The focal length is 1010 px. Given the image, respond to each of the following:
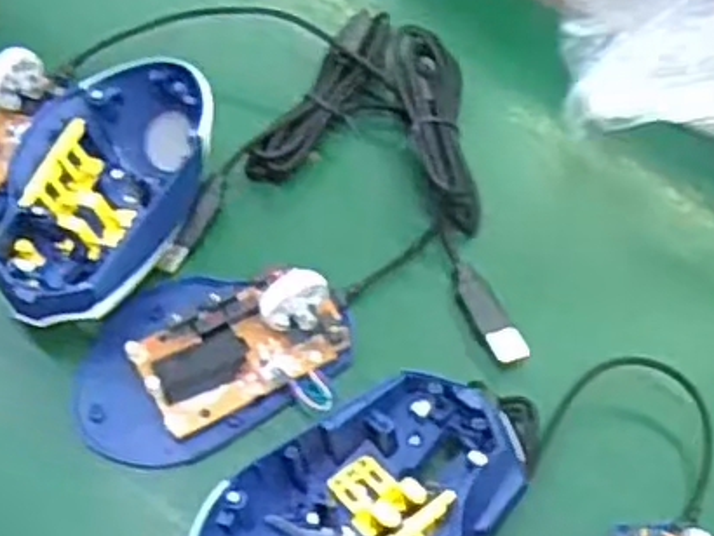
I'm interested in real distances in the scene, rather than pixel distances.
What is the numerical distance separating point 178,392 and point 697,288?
0.759 ft

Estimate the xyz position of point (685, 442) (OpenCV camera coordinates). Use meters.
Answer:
(0.122, 0.065, 0.373)

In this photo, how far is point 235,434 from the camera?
0.378m

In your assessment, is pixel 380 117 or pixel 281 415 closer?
pixel 281 415

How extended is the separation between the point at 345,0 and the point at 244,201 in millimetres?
130

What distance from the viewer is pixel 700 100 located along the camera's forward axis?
41.6 centimetres

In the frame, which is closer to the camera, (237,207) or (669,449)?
(669,449)

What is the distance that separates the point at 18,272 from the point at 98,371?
4.9cm

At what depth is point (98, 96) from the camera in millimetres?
424

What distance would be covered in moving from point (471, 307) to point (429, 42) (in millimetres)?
130

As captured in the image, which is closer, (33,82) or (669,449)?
(669,449)

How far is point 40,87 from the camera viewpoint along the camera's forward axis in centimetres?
45.0

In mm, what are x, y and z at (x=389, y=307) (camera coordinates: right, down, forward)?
(13, 16, 411)

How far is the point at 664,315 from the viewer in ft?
1.456

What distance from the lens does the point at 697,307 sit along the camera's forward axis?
0.444 meters

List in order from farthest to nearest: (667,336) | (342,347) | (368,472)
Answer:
(667,336)
(342,347)
(368,472)

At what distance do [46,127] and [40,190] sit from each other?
0.090 feet

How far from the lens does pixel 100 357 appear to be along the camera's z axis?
1.305 ft

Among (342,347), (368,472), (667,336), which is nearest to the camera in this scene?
(368,472)

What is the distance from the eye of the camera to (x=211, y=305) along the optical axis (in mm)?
393

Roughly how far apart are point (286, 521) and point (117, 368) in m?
0.096

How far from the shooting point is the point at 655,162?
1.538ft

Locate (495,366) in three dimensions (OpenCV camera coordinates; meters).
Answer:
(0.054, 0.039, 0.395)
